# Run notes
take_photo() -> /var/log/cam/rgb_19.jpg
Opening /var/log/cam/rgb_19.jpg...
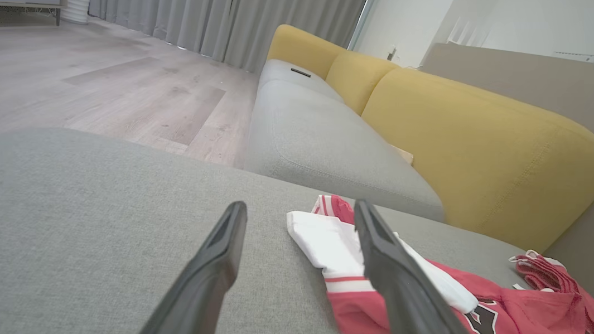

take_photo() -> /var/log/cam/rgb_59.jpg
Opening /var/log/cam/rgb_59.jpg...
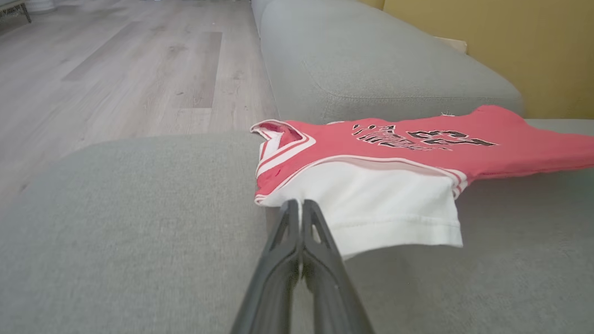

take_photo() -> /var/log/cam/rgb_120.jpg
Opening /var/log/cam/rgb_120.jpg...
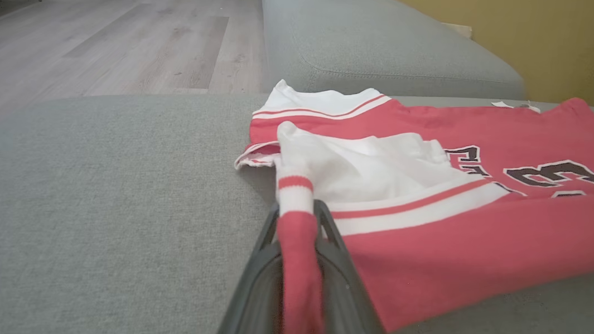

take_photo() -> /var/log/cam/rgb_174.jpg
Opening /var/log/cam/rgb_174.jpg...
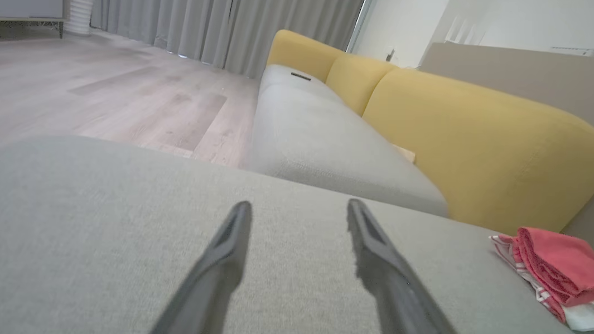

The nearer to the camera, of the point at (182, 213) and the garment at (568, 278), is the point at (182, 213).
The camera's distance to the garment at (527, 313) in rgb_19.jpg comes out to 0.31 meters.
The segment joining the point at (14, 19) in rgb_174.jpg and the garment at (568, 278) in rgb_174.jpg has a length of 2.90 meters.
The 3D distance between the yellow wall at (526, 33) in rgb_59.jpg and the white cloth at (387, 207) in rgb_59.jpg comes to 0.86 meters.
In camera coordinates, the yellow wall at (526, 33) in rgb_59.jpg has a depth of 0.71 meters.
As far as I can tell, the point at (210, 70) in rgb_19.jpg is 2.82 meters from the camera.
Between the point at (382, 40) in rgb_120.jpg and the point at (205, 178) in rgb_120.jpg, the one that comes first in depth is the point at (205, 178) in rgb_120.jpg.
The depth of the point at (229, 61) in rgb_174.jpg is 3.54 meters.
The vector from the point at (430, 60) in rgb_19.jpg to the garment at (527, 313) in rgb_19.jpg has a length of 1.77 meters.
